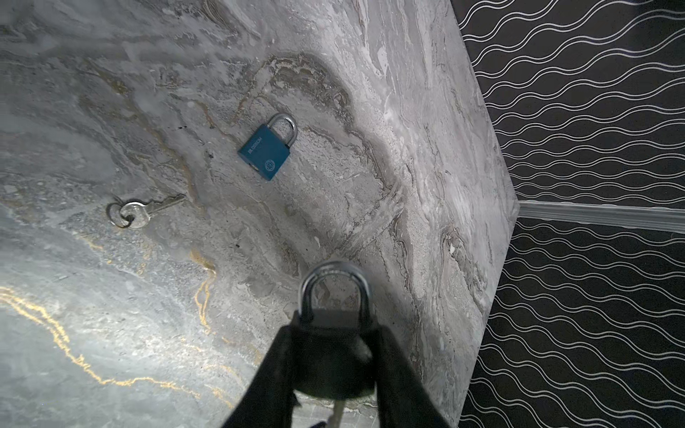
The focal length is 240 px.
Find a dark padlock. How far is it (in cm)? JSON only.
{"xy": [334, 357], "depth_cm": 8.0}
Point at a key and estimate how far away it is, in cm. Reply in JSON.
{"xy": [136, 210], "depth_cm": 17.7}
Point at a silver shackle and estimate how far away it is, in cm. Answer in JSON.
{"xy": [279, 116], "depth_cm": 24.0}
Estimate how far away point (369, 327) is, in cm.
8.4
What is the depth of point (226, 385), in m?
0.226
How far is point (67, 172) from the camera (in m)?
0.156
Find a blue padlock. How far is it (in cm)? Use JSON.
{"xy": [265, 152], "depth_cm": 22.2}
